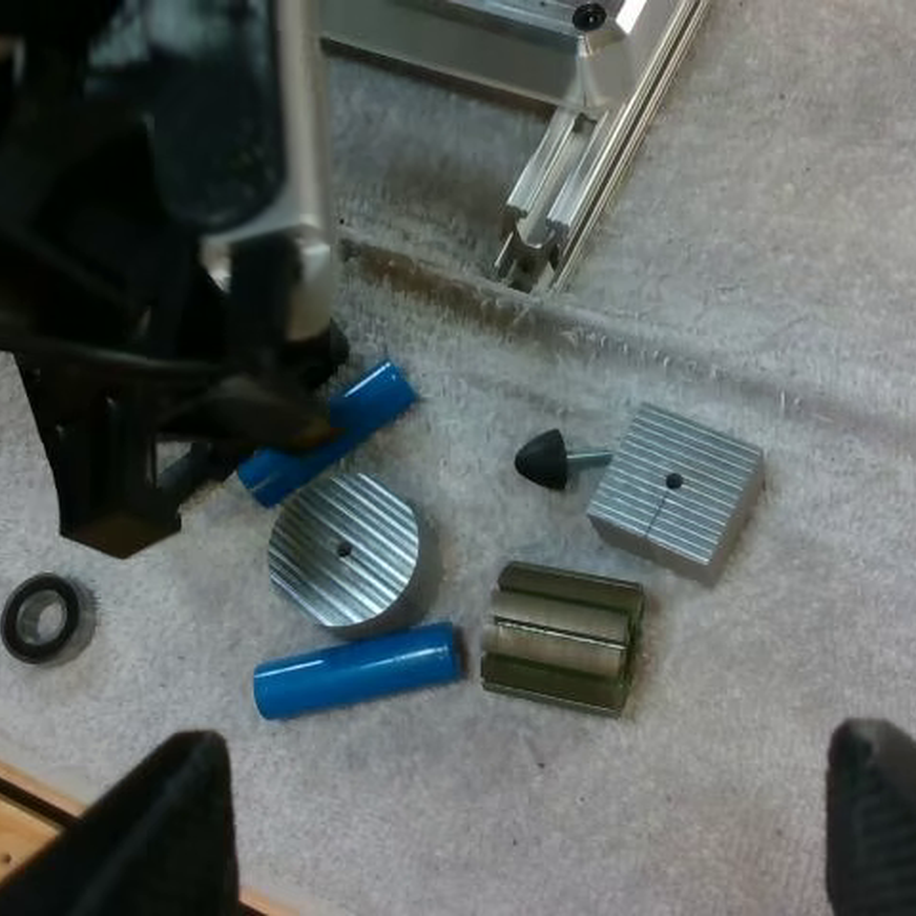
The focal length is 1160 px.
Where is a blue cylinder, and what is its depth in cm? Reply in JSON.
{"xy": [411, 659], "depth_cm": 35.1}
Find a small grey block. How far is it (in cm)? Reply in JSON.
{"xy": [674, 497], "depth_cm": 33.9}
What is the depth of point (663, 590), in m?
0.358
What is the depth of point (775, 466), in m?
0.362
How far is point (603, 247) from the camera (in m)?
0.398
